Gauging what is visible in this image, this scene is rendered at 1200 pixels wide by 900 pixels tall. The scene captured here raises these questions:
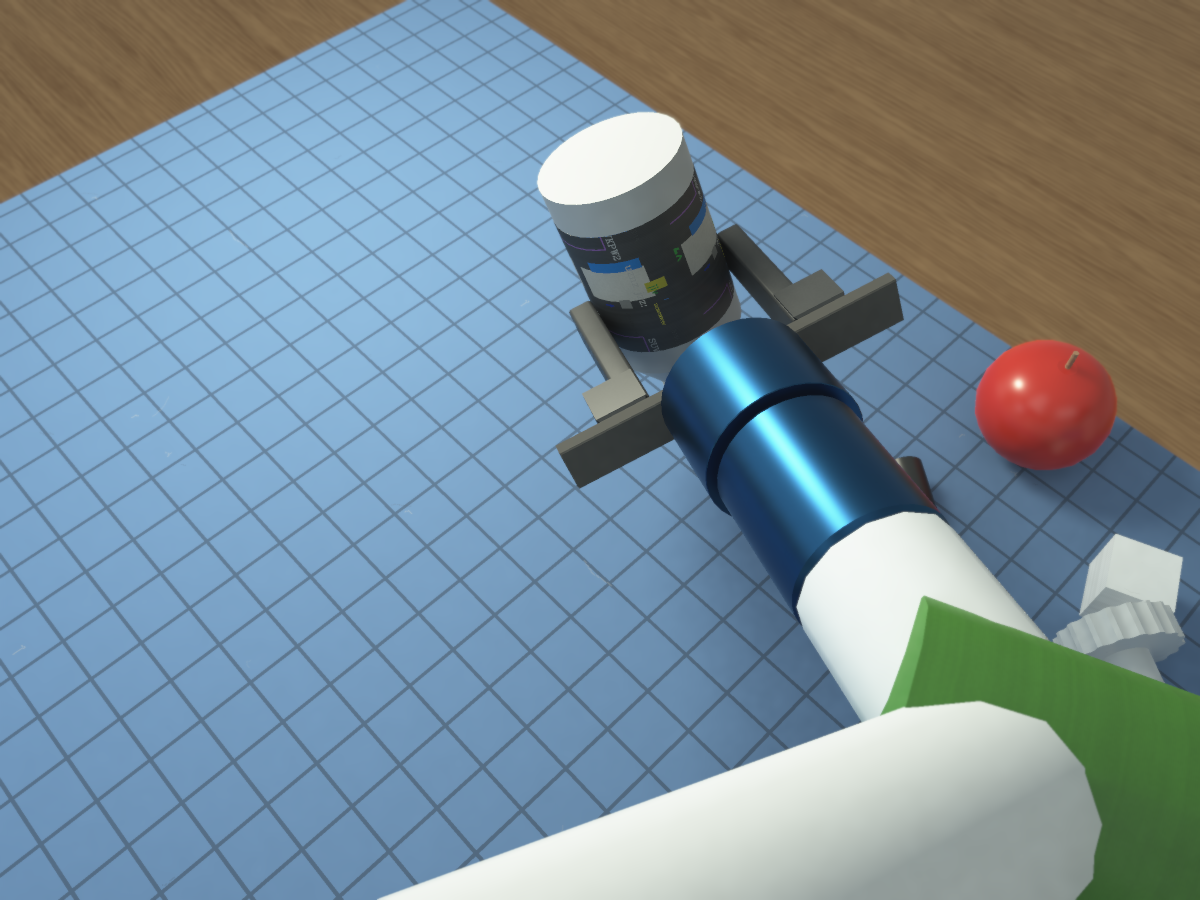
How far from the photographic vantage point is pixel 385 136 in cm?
64.2

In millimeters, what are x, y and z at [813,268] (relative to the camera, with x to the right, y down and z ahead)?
(119, -101, 586)

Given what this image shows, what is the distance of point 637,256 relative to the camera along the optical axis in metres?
0.391

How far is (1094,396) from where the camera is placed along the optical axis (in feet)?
1.545

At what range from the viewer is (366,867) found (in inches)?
15.88

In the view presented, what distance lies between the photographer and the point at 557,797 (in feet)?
1.377

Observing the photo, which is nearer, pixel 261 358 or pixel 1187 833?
pixel 1187 833

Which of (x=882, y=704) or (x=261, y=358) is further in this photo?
(x=261, y=358)

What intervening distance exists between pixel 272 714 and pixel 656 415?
208 mm

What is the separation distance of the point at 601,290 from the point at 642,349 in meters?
0.032

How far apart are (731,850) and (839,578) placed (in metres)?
0.134

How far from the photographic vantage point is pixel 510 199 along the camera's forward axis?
2.010 ft

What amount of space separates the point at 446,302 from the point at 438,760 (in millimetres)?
249

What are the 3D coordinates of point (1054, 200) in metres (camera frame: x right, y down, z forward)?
(0.762, -0.418, 1.759)

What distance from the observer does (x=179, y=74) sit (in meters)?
1.905

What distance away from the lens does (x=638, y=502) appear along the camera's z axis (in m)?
0.498

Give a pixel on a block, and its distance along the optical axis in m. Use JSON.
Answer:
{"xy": [1130, 576], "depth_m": 0.448}

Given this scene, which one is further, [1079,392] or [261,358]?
[261,358]
